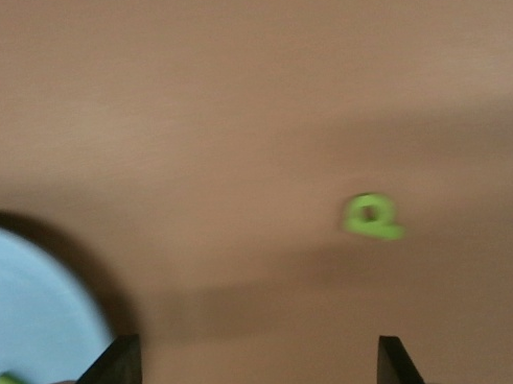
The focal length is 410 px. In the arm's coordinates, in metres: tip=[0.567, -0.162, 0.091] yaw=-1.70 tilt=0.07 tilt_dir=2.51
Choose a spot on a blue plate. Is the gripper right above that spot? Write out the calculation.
Blue plate: at (9, 307)
Where the gripper would land: (273, 280)
Gap right in the picture ≈ -0.173 m
Gap up in the picture ≈ -0.016 m
Picture right, in the arm's axes = (cos(yaw), sin(yaw)) = (cos(-1.70), sin(-1.70)) = (-0.129, -0.992)
Picture up, in the arm's axes = (-sin(yaw), cos(yaw)) = (0.992, -0.129)
Move = gap right × picture right + gap up × picture up = -0.173 × (-0.129, -0.992) + (-0.016) × (0.992, -0.129) = (0.006, 0.174) m
Target = tip + move = (0.567, -0.162) + (0.006, 0.174) = (0.573, 0.012) m
Distance to move = √(0.006² + 0.174²) = 0.174 m
Lined up (within 0.02 m)? 0.174 ≥ 0.02, so no
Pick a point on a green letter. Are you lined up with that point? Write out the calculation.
Green letter: at (372, 217)
Where the gripper would land: (273, 280)
Gap right in the picture ≈ 0.061 m
Gap up in the picture ≈ 0.040 m
Picture right, in the arm's axes = (cos(yaw), sin(yaw)) = (cos(-1.70), sin(-1.70)) = (-0.129, -0.992)
Picture up, in the arm's axes = (-sin(yaw), cos(yaw)) = (0.992, -0.129)
Move = gap right × picture right + gap up × picture up = 0.061 × (-0.129, -0.992) + 0.040 × (0.992, -0.129) = (0.032, -0.066) m
Target = tip + move = (0.567, -0.162) + (0.032, -0.066) = (0.599, -0.228) m
Distance to move = √(0.032² + (-0.066)²) = 0.073 m
Lined up (within 0.02 m)? 0.073 ≥ 0.02, so no
